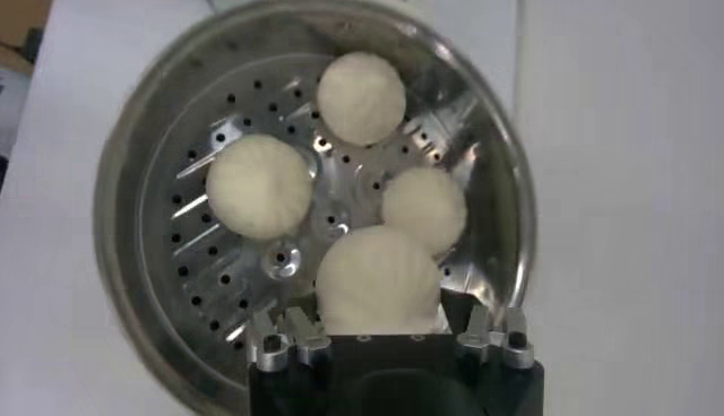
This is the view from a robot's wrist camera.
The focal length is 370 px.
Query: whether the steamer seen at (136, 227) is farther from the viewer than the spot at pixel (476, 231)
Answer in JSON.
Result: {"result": false}
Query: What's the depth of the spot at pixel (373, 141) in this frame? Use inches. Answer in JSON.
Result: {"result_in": 12.6}
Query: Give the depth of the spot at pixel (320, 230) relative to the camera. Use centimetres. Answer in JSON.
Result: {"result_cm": 30.9}
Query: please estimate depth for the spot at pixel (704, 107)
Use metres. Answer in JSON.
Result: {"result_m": 0.613}
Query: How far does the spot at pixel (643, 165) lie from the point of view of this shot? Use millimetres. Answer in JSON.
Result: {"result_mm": 561}
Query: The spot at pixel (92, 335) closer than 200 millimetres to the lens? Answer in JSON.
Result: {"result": false}
